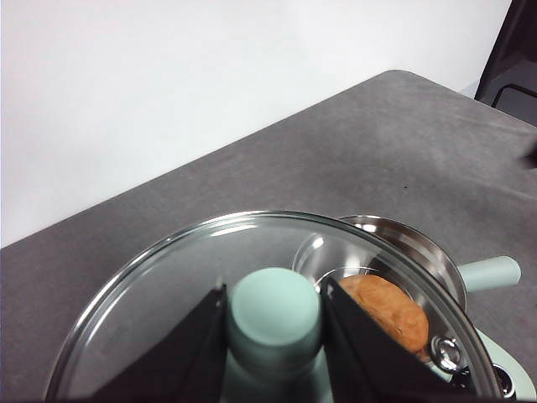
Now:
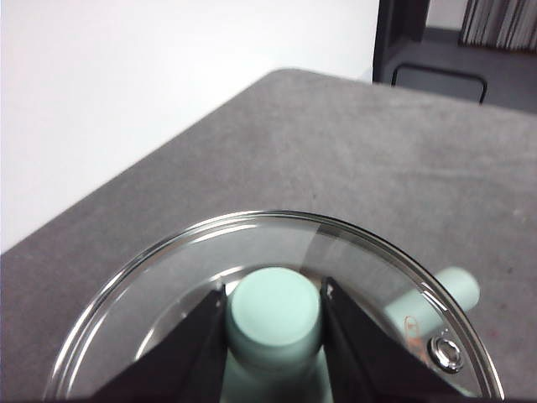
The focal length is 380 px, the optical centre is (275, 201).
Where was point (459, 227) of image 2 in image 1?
[521, 241]
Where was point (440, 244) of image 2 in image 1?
[501, 249]
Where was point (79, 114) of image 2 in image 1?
[244, 81]
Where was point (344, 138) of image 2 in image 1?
[441, 145]
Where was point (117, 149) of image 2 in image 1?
[259, 112]
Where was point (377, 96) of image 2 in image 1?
[480, 114]
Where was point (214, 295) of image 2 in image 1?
on the gripper
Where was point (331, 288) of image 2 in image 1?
on the gripper
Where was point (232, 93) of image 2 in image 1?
[350, 84]
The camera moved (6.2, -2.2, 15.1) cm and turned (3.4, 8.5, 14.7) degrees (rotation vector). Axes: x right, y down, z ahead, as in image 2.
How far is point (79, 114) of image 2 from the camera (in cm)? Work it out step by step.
In image 1: (244, 81)
Lens distortion: small
With the camera's turn undone = (244, 81) rotated by (-3.4, -8.5, -14.7) degrees = (160, 121)
Parallax in x = 160 - 79 = 81 px
Pixels from centre = 160 - 275 = -115 px
Depth = (focal length × move right - pixels from centre × move ahead) / parallax = (380 × 6.2 - (-115) × 15.1) / 81 = (2356 - (-1736.5)) / 81 = 4092.5 / 81 = 50.5 cm
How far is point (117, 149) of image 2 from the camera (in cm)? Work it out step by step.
In image 1: (259, 112)
Lens distortion: small
With the camera's turn undone = (259, 112) rotated by (-3.4, -8.5, -14.7) degrees = (183, 148)
Parallax in x = 183 - 117 = 66 px
Pixels from centre = 183 - 275 = -92 px
Depth = (focal length × move right - pixels from centre × move ahead) / parallax = (380 × 6.2 - (-92) × 15.1) / 66 = (2356 - (-1389.2)) / 66 = 3745.2 / 66 = 56.7 cm
